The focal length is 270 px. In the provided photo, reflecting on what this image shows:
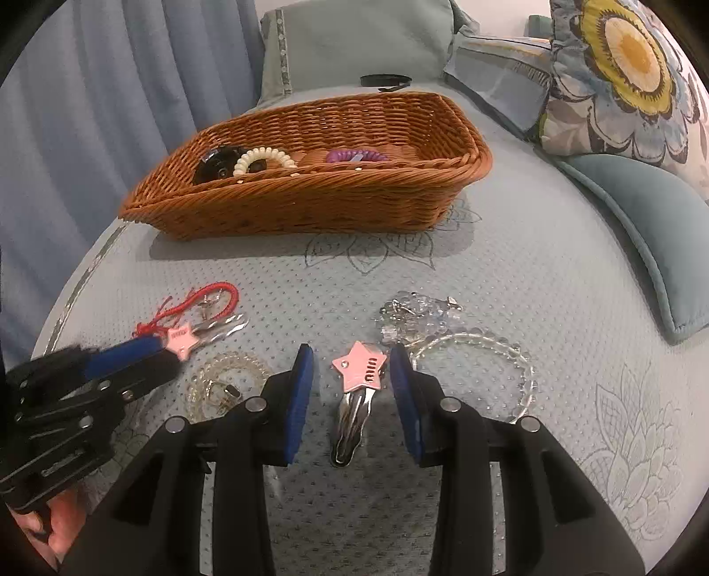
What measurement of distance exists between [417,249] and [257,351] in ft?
0.373

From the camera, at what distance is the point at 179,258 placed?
0.200m

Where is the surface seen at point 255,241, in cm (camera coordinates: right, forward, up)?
(-7.4, 19.6, 3.5)

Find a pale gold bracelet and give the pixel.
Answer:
[222, 386]

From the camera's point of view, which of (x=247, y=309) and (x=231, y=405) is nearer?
(x=231, y=405)

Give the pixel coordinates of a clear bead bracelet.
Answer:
(503, 351)

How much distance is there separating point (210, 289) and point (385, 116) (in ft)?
0.775

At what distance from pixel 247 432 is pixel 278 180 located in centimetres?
11.5

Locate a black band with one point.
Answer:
[386, 81]

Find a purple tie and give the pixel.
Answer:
(350, 156)

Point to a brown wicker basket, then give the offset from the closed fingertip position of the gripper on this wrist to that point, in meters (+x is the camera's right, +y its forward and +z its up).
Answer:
[310,200], offset (-0.026, 0.021, 0.087)

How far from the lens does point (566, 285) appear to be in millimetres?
145

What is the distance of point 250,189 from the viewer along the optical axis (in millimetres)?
132

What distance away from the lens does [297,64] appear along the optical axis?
2.637 feet

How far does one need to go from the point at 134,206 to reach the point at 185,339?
0.123 m

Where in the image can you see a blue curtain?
(111, 111)

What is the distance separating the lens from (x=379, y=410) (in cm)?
11.0

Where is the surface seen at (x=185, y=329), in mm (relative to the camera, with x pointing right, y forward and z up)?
(-101, 142, -25)

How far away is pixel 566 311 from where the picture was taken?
0.132 meters

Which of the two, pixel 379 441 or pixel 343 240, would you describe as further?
pixel 343 240

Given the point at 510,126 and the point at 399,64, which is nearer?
the point at 510,126

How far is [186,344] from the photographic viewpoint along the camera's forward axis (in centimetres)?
13.4

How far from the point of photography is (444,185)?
0.392ft
